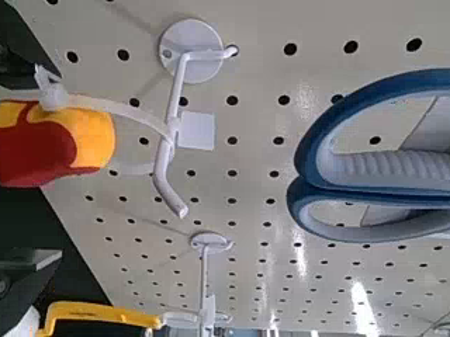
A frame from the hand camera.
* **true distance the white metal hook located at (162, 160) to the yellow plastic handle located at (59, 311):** 207 millimetres
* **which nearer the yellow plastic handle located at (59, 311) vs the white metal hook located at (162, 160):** the white metal hook
